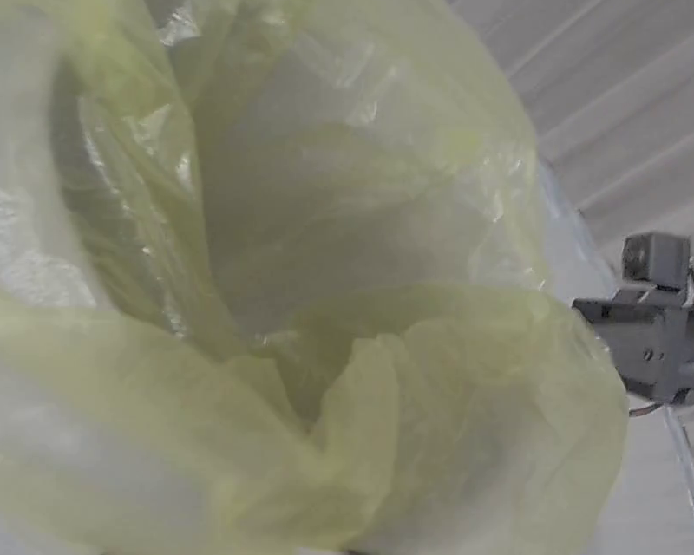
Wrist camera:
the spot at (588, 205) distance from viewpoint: 4.2 ft
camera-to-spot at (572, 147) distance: 4.0 ft
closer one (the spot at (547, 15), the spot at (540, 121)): The spot at (547, 15)
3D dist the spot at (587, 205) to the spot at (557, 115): 0.9 ft
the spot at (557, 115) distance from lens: 3.9 ft
